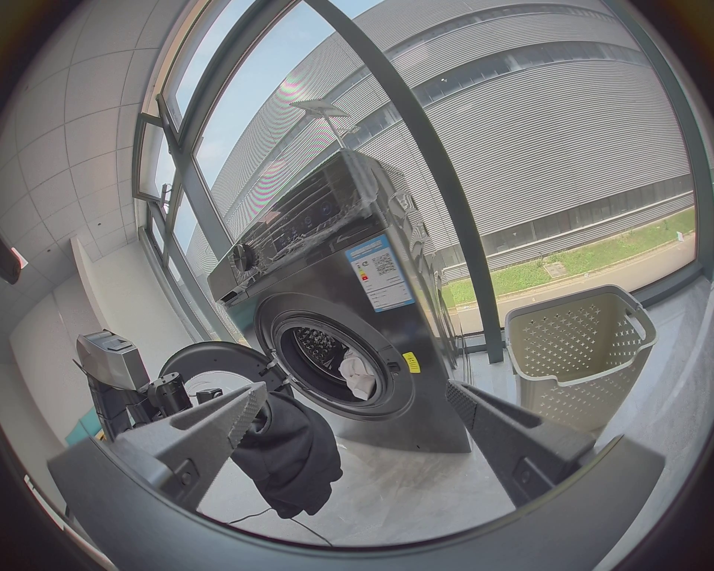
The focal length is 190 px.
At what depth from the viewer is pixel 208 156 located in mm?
1098

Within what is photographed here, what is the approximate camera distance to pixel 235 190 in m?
1.105

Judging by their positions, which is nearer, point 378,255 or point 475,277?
point 378,255

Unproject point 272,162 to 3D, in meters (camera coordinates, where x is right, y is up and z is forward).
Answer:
(-0.448, 0.666, 0.893)

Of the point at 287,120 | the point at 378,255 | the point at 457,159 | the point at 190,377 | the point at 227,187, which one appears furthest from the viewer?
the point at 227,187

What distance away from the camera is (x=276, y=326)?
466mm

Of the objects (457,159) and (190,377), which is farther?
(457,159)

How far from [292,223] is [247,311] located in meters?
0.324

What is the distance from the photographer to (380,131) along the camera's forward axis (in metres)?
0.616

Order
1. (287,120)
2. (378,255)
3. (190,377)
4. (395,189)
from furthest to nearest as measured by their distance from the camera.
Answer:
(287,120) > (190,377) > (395,189) > (378,255)

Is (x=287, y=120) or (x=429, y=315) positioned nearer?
(x=429, y=315)

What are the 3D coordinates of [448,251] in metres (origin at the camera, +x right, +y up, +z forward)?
(0.343, 0.125, 0.668)

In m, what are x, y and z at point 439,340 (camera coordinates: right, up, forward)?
(0.142, -0.094, 0.307)

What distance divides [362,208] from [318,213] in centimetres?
6.8

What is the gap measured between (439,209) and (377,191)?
493 millimetres

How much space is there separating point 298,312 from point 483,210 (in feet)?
2.192

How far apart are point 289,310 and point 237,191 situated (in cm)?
118.3

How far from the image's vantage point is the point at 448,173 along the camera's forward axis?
0.479 meters

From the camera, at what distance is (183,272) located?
2072 millimetres

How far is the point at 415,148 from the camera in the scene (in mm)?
595

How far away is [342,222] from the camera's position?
0.249 m

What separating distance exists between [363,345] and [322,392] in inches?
11.73

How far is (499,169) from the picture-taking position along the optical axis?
474 mm
